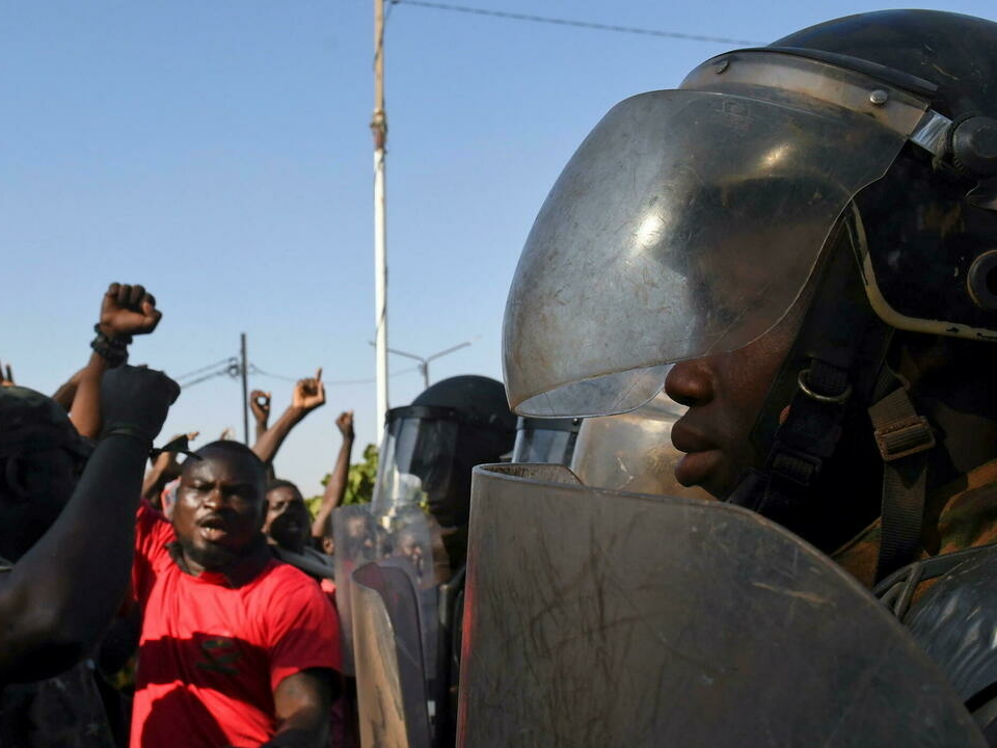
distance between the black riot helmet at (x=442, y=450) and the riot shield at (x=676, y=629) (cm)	183.4
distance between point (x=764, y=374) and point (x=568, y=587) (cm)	26.6
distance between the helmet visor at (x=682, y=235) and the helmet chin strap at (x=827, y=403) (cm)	14.7
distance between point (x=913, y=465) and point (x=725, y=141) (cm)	24.9
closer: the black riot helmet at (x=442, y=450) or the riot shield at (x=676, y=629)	riot shield
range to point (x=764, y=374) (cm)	120.3
